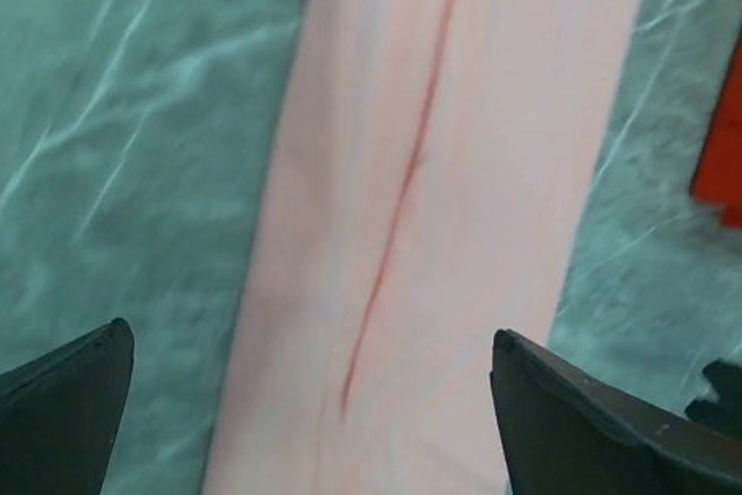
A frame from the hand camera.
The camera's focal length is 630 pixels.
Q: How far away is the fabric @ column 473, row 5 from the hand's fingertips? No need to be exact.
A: 253 mm
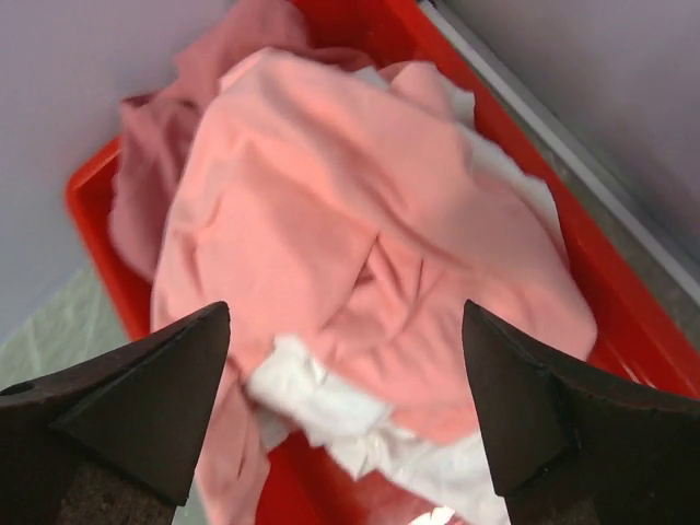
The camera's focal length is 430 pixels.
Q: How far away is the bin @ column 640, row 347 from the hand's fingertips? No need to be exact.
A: 184 mm
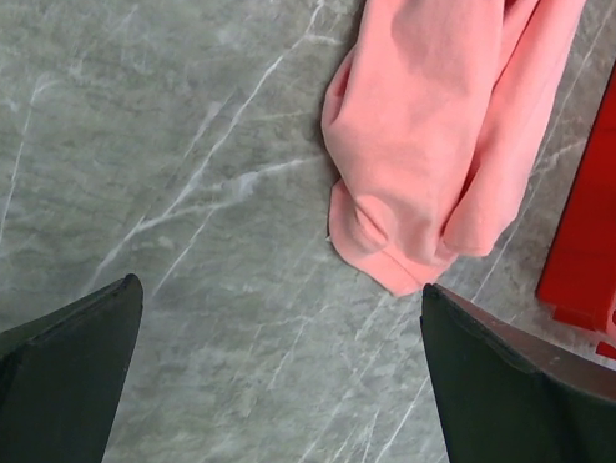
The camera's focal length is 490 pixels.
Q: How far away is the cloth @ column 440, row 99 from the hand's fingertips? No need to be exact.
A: 170 mm
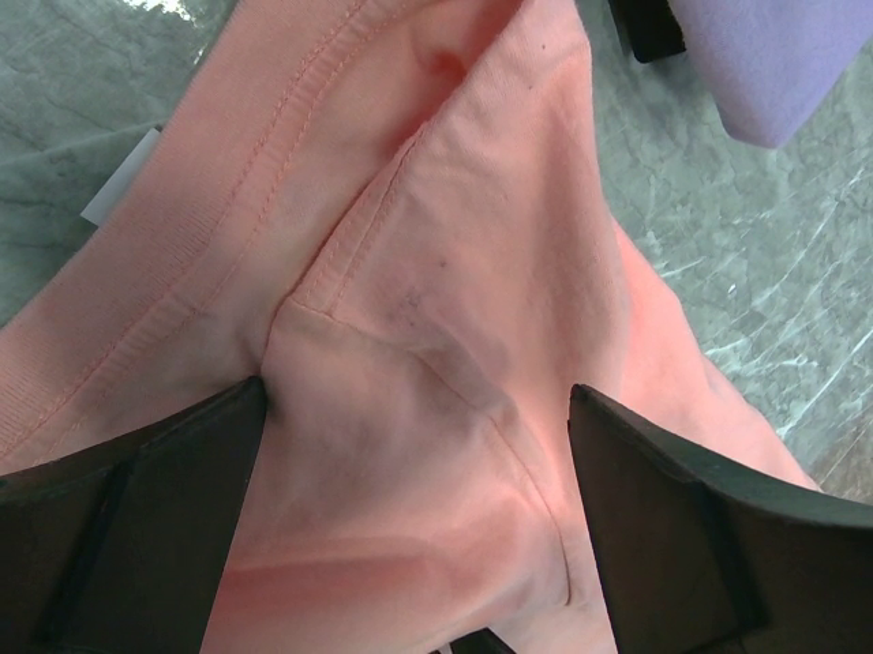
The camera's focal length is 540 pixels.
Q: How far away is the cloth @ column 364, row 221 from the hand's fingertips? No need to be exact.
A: 49 mm
